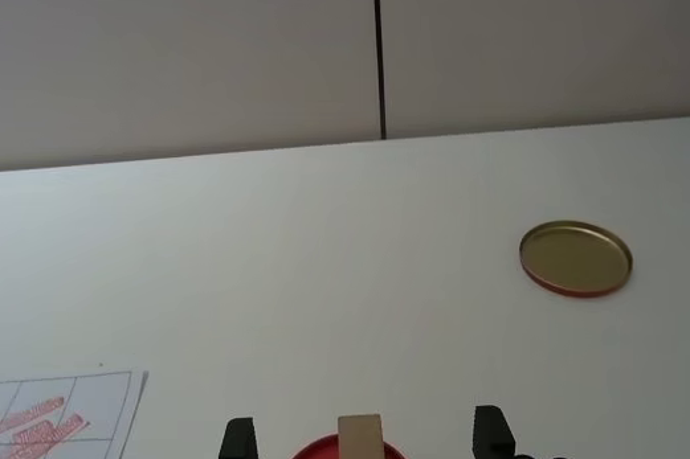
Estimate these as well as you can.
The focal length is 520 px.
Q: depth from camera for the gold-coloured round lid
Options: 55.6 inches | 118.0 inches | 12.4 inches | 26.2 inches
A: 12.4 inches
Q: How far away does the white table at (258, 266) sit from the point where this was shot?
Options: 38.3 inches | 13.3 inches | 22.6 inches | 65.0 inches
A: 13.3 inches
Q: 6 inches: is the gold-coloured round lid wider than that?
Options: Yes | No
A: No
